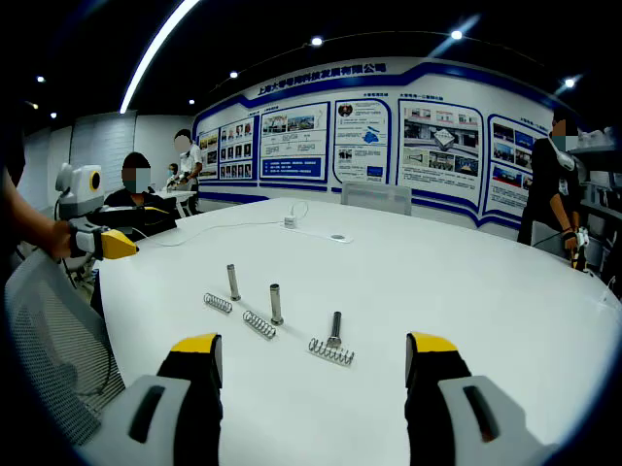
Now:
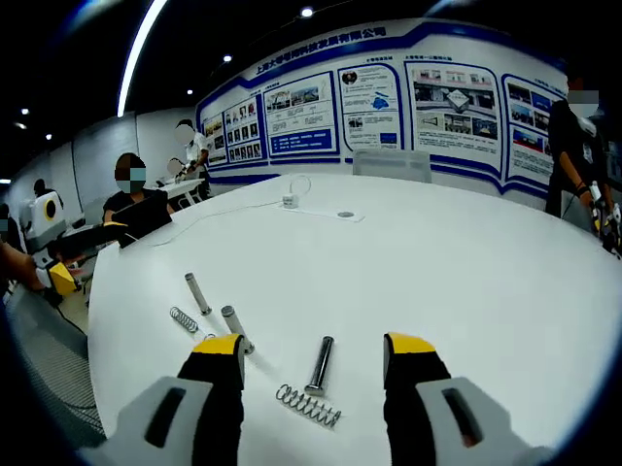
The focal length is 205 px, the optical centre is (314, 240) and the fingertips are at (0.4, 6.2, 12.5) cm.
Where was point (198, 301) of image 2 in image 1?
[232, 288]
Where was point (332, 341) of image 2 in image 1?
[340, 315]
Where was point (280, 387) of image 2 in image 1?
[311, 340]
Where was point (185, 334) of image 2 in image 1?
[220, 314]
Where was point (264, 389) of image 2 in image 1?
[295, 346]
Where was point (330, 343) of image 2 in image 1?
[339, 316]
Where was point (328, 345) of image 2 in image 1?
[338, 316]
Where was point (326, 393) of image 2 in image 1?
[341, 344]
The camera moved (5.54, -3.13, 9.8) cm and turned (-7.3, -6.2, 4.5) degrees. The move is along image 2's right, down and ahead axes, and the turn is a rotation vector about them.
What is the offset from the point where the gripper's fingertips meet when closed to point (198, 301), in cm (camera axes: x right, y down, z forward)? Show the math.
In image 1: (232, 288)
Lens distortion: too large to triangulate
Depth by eye ~ 21.3 cm
Right of the camera ~ -14.1 cm
Down from the camera ~ 7.5 cm
From the fingertips = (right, down, depth) - fingertips = (-14.1, 7.5, 21.3) - (0.4, 6.2, 12.5) = (-14.5, 1.3, 8.8) cm
Between the fingers? no
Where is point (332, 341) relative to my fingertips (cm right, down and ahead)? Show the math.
In image 1: (340, 315)
Lens distortion: too large to triangulate
Depth by eye ~ 17.4 cm
Right of the camera ~ 1.7 cm
Down from the camera ~ 9.4 cm
From the fingertips = (right, down, depth) - fingertips = (1.7, 9.4, 17.4) - (0.4, 6.2, 12.5) = (1.3, 3.2, 4.9) cm
Between the fingers? no
